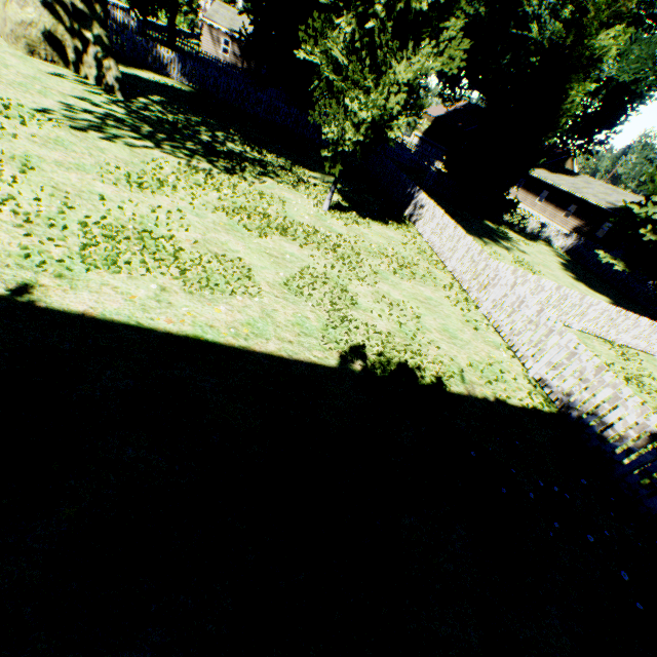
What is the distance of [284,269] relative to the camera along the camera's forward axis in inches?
280

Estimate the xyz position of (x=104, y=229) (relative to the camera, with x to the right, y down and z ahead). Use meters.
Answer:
(-3.86, -1.71, 5.66)

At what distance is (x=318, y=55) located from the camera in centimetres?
955

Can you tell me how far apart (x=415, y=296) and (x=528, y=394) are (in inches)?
137

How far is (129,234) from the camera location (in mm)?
5867

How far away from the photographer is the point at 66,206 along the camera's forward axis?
576 cm

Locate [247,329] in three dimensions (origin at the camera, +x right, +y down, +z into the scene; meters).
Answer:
(-1.27, 0.01, 5.17)

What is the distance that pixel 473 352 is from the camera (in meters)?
7.57

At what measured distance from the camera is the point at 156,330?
4.44 metres

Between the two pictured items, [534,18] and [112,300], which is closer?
[112,300]

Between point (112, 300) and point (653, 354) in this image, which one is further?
point (653, 354)

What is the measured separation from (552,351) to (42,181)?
10873mm

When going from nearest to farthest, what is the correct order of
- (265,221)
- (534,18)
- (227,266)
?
(227,266), (265,221), (534,18)

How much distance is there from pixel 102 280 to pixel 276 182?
376 inches

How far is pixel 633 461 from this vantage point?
5578mm

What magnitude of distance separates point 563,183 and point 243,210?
43626 mm

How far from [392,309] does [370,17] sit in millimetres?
7436

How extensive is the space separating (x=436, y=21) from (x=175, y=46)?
1018 inches

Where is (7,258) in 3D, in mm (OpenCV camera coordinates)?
(-4284, -939, 4387)

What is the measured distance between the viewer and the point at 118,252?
5375 millimetres

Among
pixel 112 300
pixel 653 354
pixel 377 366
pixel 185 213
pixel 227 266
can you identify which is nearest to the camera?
pixel 112 300

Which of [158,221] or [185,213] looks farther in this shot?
[185,213]

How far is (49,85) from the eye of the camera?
10.2 metres
